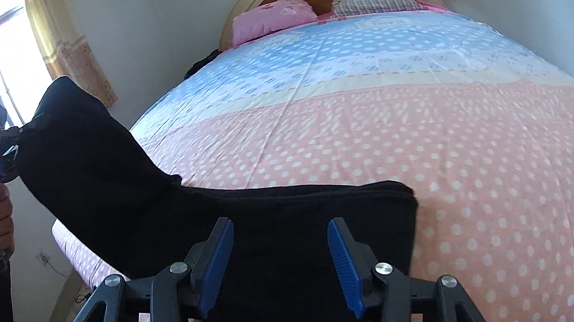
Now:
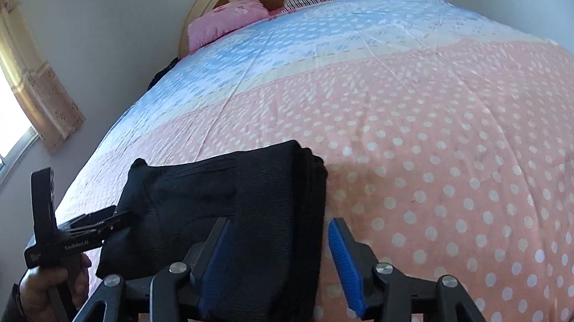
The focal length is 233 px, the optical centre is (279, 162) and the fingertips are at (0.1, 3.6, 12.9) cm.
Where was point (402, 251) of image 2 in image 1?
[478, 290]
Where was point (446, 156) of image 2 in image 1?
[516, 203]
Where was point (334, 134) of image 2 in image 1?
[419, 165]
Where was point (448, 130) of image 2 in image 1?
[518, 177]
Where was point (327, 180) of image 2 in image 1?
[417, 215]
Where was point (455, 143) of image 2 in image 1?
[524, 192]
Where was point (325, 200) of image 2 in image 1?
[414, 235]
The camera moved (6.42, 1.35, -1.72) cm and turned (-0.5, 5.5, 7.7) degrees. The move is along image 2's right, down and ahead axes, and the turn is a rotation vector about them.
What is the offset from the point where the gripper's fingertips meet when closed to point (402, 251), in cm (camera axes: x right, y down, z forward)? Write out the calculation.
Match in image 1: (478, 290)
Lens distortion: too large to triangulate
Estimated depth ≈ 13.5 cm
Right of the camera ≈ 8.4 cm
Down from the camera ≈ 6.0 cm
Offset = (right, down, depth) - fingertips = (8.4, 6.0, 13.5) - (0.1, 3.6, 12.9) = (8.3, 2.4, 0.6) cm
Between the fingers? no
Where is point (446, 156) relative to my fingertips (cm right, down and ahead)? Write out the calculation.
Match in image 1: (516, 203)
Lens distortion: too large to triangulate
Estimated depth ≈ 16.4 cm
Right of the camera ≈ 14.4 cm
Down from the camera ≈ -0.5 cm
Offset = (right, down, depth) - fingertips = (14.4, -0.5, 16.4) - (0.1, 3.6, 12.9) = (14.3, -4.1, 3.5) cm
Between the fingers? no
